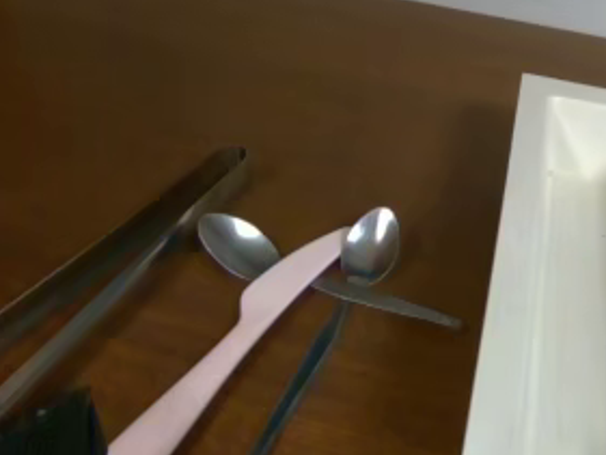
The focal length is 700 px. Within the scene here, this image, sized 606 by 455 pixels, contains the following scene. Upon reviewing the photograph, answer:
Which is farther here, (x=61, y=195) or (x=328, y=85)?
(x=328, y=85)

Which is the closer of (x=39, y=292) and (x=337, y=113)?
(x=39, y=292)

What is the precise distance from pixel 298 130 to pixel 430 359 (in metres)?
0.19

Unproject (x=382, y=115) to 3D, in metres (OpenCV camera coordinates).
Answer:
(0.053, -0.073, 0.453)

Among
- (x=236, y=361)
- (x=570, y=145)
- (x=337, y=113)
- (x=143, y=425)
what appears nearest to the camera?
(x=143, y=425)

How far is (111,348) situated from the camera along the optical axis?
0.31 m

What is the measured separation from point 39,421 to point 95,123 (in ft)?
1.22

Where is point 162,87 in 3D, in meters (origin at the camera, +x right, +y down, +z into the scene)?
(-0.088, -0.092, 0.475)

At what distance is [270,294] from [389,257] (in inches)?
2.30

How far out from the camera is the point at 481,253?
353 millimetres

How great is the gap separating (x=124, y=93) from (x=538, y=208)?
28.3 cm

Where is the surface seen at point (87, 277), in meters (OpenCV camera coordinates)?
(-0.094, 0.021, 0.340)

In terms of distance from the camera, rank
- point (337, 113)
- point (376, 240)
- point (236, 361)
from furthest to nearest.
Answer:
point (337, 113), point (376, 240), point (236, 361)

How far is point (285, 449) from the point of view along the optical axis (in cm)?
27.4

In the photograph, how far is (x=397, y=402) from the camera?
28.7cm

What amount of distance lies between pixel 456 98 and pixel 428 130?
4.9 centimetres

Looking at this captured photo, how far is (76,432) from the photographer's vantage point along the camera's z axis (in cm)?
9.9

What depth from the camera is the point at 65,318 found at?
0.33 m

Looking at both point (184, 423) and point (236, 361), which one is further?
point (236, 361)

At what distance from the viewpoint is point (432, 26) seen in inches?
21.89

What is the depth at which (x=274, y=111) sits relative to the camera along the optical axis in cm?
45.6

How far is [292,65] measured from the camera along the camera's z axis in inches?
19.76

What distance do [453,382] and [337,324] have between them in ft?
0.19
